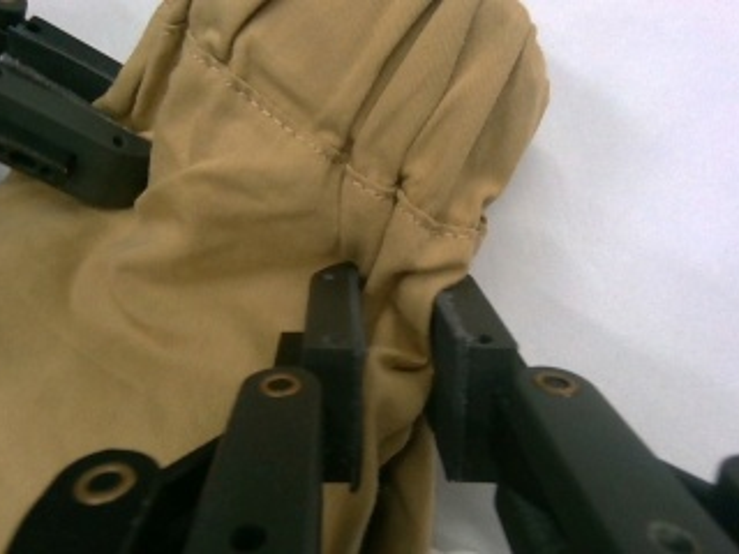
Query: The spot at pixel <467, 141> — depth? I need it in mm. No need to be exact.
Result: The spot at pixel <467, 141> appears at a camera distance of 84 millimetres.
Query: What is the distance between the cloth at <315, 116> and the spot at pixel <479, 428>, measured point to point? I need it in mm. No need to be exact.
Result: Measured in 3D, the distance from the cloth at <315, 116> to the spot at pixel <479, 428> is 57 millimetres.
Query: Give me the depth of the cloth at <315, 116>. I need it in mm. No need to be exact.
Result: Looking through the camera, the cloth at <315, 116> is about 86 millimetres away.
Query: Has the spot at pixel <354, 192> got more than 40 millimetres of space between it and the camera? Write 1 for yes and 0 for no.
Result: 1
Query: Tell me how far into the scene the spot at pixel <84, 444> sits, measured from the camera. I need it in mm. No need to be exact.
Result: Seen from the camera, the spot at pixel <84, 444> lies at a depth of 91 millimetres.
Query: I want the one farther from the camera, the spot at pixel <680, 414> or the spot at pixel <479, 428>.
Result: Looking at the spot at pixel <680, 414> and the spot at pixel <479, 428>, the one further back is the spot at pixel <680, 414>.
